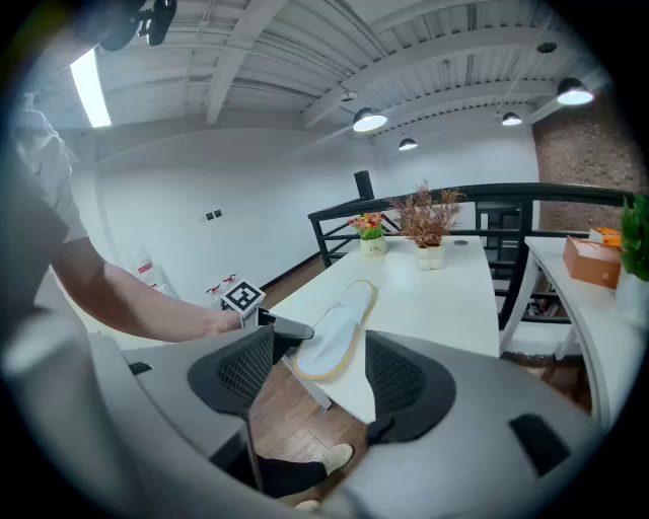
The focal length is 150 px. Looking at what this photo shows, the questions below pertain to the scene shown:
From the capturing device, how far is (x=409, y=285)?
431 millimetres

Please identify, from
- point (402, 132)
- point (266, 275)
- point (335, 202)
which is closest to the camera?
point (266, 275)

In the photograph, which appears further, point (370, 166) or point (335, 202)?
point (370, 166)

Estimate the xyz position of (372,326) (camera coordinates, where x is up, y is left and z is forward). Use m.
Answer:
(-0.170, -0.115, 0.338)

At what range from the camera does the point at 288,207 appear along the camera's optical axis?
9.361 feet

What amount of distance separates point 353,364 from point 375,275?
33.8 cm

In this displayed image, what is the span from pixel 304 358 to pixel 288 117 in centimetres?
409.2

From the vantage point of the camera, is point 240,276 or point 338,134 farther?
point 338,134

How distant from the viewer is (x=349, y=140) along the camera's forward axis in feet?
13.834

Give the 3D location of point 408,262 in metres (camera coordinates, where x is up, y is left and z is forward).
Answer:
(-0.025, -0.325, 0.553)

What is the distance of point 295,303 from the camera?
0.524 meters

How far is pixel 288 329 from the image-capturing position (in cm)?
26.6

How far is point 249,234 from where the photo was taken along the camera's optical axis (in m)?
2.356

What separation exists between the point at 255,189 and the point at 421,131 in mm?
5780

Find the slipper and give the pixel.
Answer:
(340,330)

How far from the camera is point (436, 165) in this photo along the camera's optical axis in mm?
4130

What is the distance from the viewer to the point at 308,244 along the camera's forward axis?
323.9 centimetres

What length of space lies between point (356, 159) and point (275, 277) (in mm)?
4409
